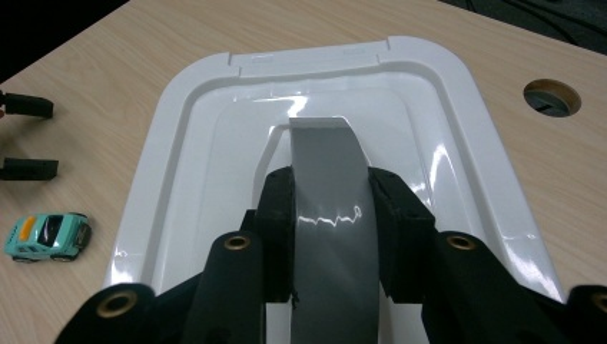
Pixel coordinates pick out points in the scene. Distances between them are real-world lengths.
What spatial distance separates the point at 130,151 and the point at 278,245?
304 millimetres

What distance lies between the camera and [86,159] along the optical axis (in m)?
0.33

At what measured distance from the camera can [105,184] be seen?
0.31 meters

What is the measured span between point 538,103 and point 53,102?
0.55 metres

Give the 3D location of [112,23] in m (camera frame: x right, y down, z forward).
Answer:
(-0.274, -0.213, 0.444)

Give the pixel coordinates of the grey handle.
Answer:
(329, 215)

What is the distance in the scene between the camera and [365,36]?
1.230ft

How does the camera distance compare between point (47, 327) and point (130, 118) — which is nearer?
point (47, 327)

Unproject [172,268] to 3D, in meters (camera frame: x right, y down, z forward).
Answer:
(-0.109, 0.081, 0.260)

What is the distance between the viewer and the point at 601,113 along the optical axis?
29.0 centimetres

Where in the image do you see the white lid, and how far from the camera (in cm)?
(215, 156), 31.5 cm

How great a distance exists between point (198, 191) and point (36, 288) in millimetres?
155

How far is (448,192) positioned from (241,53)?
0.28m

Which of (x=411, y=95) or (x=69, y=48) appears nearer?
(x=411, y=95)

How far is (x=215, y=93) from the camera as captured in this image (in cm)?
35.7

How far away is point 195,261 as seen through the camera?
260mm

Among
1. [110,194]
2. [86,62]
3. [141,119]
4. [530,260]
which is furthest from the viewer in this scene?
[86,62]

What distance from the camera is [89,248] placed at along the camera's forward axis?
27.8 centimetres

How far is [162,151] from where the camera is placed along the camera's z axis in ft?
1.02
